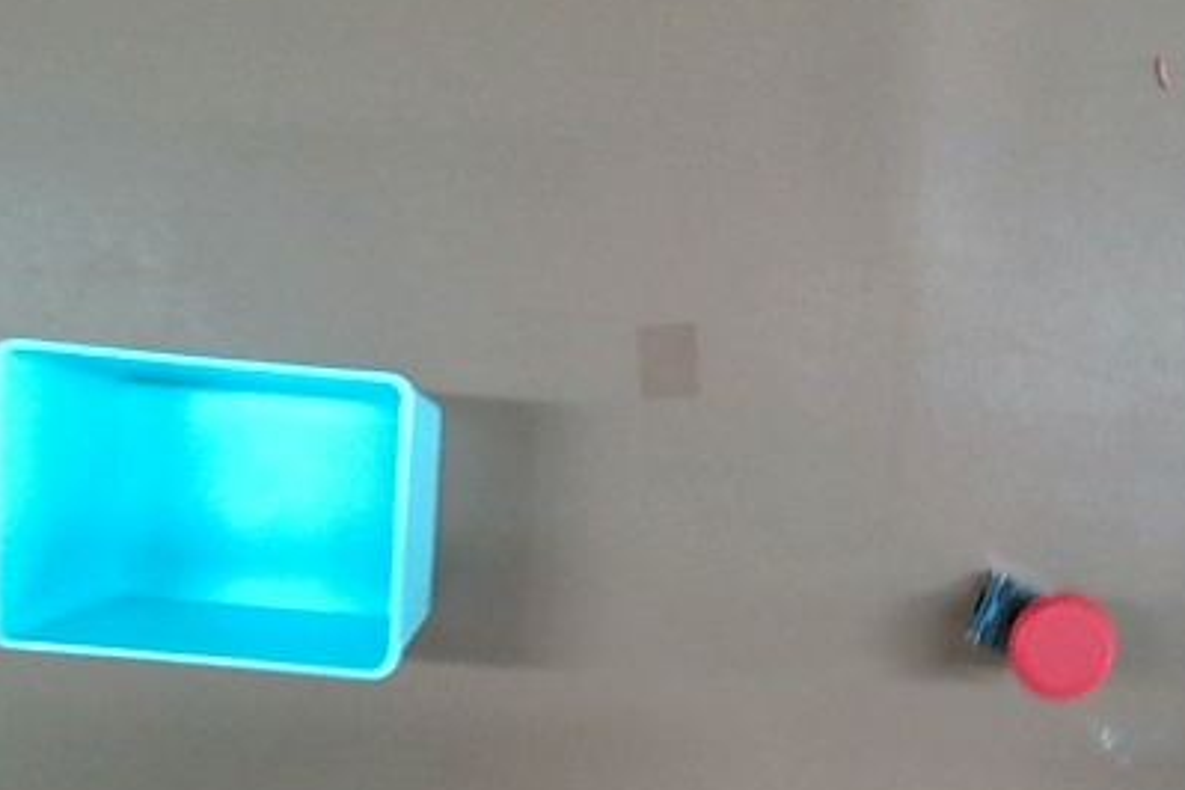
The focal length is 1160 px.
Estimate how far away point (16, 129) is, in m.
0.448
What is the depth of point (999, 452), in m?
0.477
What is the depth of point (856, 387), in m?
0.472
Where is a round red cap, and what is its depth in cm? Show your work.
Pixel: (1061, 651)
Opposite edges: (1008, 647), (1115, 647)
Span in the image = 1115 - 1008 = 107 px
Actual span ≈ 3.9 cm
Distance from the camera = focal length · actual span / span in the image = 1160 · 3.9 / 107 = 42.3 cm
